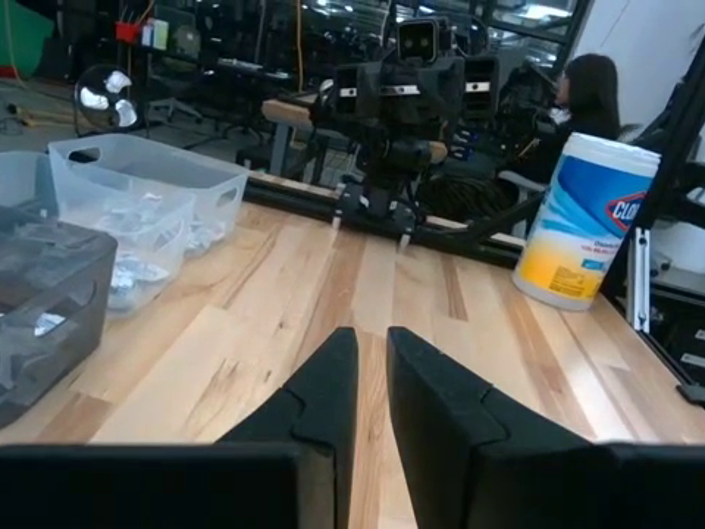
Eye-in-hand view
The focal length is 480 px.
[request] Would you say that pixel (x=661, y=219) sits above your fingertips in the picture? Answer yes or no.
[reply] yes
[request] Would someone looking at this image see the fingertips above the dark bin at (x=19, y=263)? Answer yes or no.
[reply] no
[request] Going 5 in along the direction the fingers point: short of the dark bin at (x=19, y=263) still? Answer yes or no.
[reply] yes
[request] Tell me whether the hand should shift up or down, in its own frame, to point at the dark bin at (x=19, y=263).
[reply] down
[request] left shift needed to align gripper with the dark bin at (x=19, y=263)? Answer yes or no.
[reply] yes
